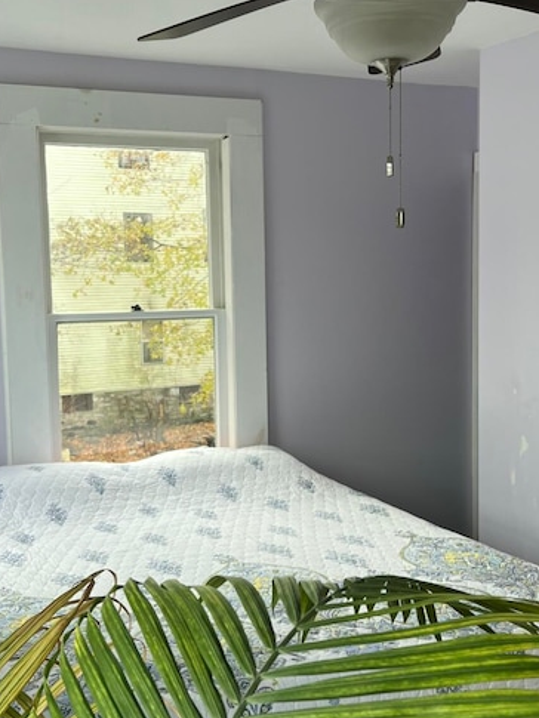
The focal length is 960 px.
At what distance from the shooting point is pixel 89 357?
141 inches

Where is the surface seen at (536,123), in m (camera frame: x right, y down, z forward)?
(0.91, -0.81, 3.26)

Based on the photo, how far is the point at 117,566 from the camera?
2.67m

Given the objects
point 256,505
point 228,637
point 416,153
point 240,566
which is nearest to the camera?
point 228,637

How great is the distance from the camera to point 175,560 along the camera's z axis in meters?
2.73

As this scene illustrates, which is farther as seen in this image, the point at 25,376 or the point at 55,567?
the point at 25,376

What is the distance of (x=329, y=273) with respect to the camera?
3922mm

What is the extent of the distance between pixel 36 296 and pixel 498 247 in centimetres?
168

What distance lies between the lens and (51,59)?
11.2ft

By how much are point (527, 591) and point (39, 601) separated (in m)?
1.22

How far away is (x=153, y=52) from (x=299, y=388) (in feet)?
4.62

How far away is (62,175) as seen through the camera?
3.52m

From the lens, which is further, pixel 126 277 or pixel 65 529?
pixel 126 277

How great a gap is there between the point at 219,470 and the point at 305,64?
1.57 m

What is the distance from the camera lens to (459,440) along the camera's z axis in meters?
4.23

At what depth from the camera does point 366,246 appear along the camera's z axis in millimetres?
3978

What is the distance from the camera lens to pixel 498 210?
3.48m

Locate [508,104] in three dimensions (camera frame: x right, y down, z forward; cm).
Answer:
(85, -90, 339)

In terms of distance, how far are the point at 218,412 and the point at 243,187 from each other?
884 millimetres

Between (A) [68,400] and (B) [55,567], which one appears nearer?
(B) [55,567]

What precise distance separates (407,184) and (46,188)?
4.92 ft

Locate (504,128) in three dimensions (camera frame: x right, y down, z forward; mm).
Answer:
(842, -828, 3423)

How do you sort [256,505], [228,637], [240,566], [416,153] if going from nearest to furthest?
[228,637], [240,566], [256,505], [416,153]
